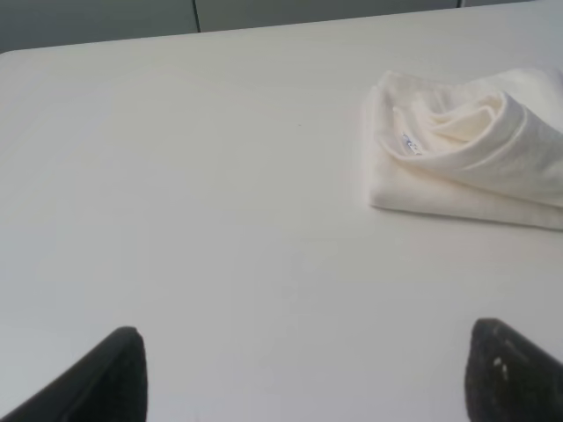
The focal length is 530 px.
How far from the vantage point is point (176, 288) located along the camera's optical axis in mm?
436

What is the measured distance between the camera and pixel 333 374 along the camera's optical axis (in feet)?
1.254

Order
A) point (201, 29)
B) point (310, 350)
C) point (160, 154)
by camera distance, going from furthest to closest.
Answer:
point (201, 29)
point (160, 154)
point (310, 350)

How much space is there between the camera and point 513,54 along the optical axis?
621mm

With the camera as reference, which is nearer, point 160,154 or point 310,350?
point 310,350

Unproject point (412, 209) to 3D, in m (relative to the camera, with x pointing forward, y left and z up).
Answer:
(0.473, -0.116, -0.001)

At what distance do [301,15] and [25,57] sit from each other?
0.377 meters

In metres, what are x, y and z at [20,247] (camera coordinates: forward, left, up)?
(0.472, 0.227, -0.034)

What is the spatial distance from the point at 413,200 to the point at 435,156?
47 mm

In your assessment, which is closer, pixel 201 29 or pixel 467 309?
pixel 467 309

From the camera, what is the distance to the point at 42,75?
0.639 meters

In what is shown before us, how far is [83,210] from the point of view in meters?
0.497

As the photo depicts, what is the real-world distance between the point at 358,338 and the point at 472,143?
17.0 centimetres

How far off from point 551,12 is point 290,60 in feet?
1.098

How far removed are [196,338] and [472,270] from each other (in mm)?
225

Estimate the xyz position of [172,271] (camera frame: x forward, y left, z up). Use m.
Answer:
(0.447, 0.090, -0.053)

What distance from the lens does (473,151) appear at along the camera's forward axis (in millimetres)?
411

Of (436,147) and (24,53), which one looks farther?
(24,53)

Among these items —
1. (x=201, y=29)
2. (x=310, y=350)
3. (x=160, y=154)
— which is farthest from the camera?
(x=201, y=29)

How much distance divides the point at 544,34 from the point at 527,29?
2.1cm

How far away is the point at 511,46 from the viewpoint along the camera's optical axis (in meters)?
0.632

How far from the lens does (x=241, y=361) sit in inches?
15.41

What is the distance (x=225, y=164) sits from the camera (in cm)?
52.7
